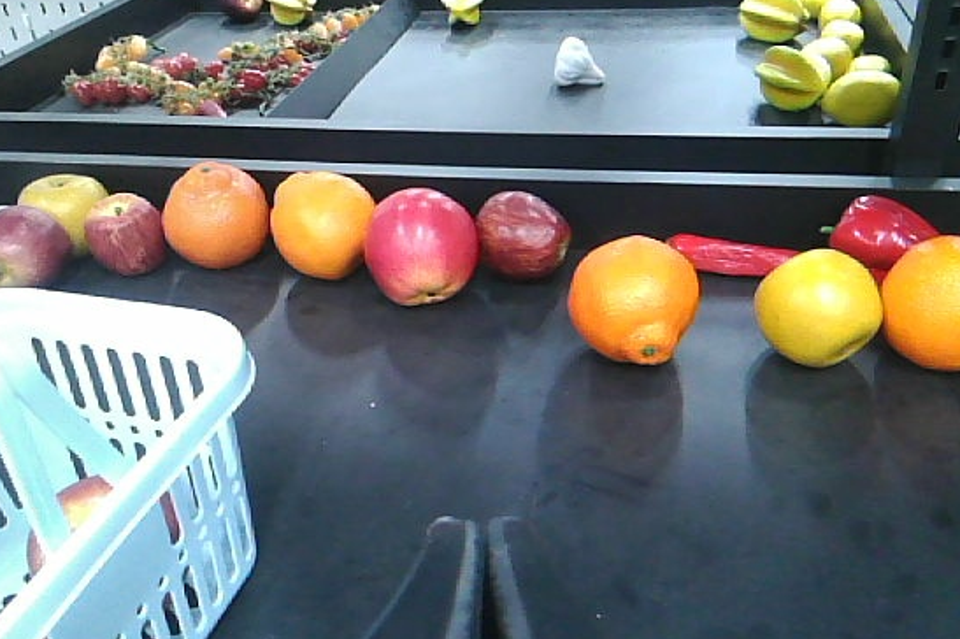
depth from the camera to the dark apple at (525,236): 70.7 cm.
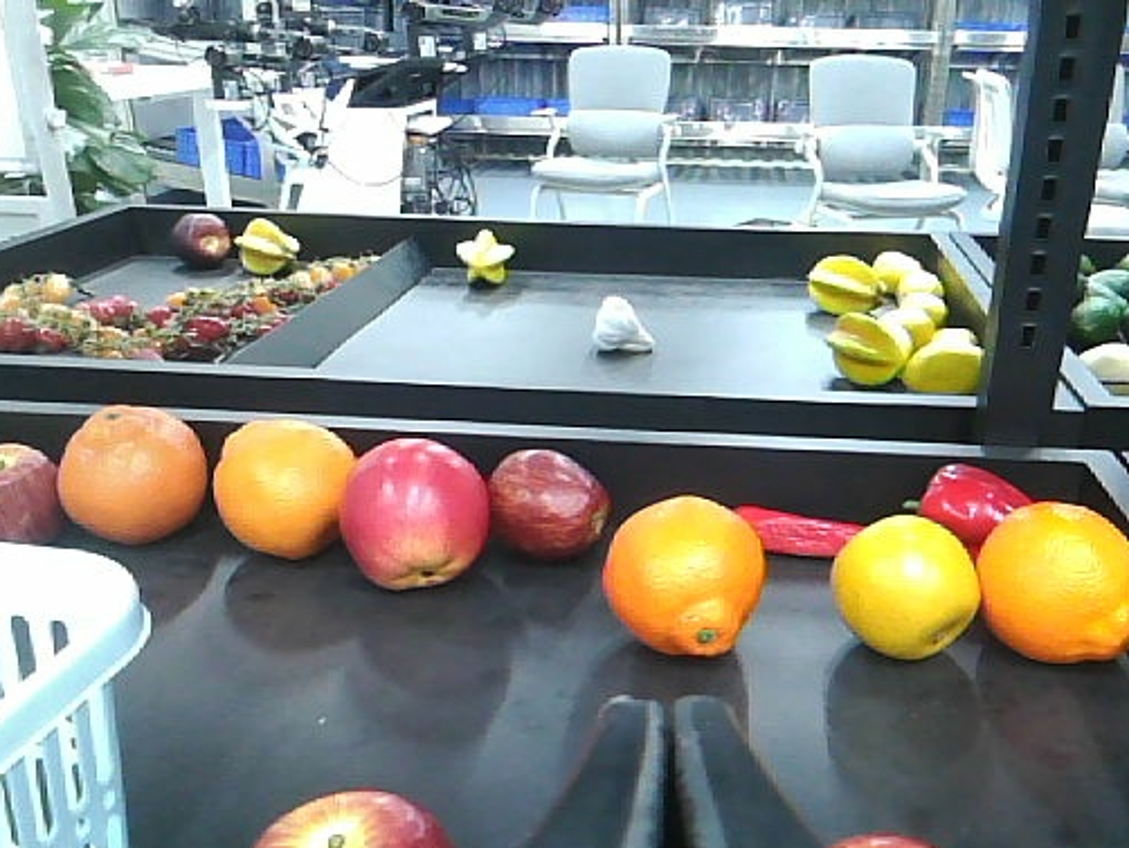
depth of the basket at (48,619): 42.6 cm.
